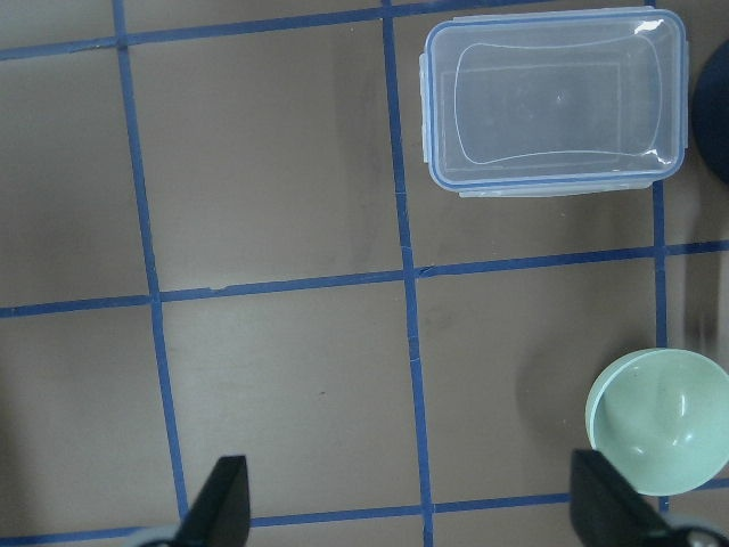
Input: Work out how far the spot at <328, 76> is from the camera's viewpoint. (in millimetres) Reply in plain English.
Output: 480 millimeters, roughly.
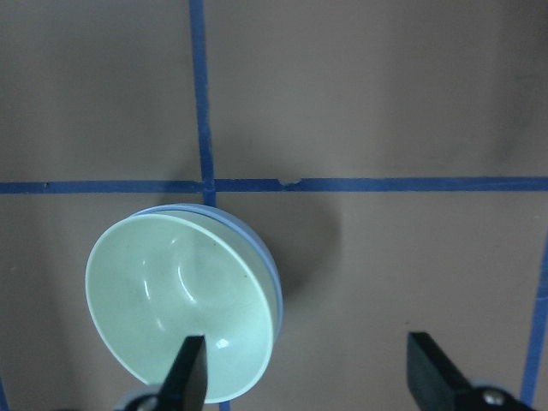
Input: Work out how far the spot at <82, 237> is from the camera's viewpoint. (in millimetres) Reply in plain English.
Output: 327 millimeters, roughly.
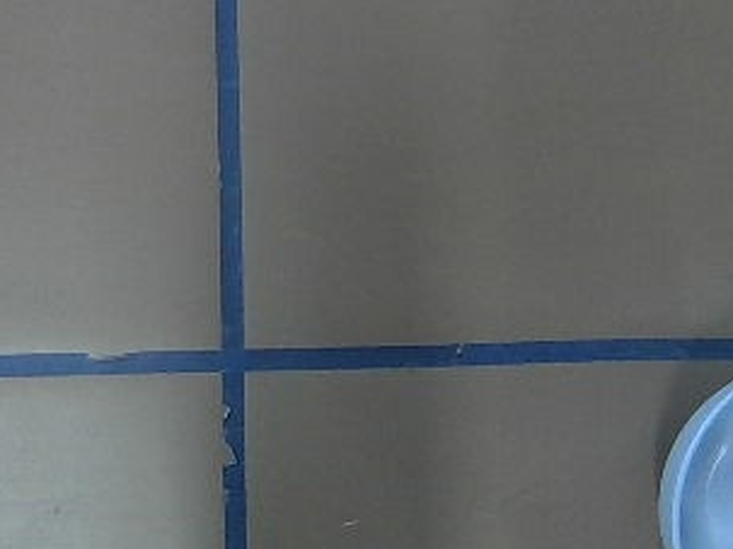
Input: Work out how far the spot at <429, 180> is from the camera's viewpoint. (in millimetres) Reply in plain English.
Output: 500 millimeters, roughly.
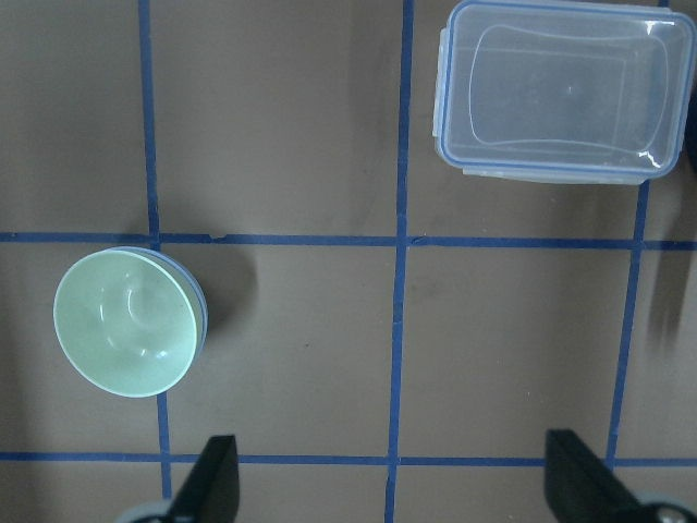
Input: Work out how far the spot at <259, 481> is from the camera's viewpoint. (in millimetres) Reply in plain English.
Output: 552 millimeters, roughly.
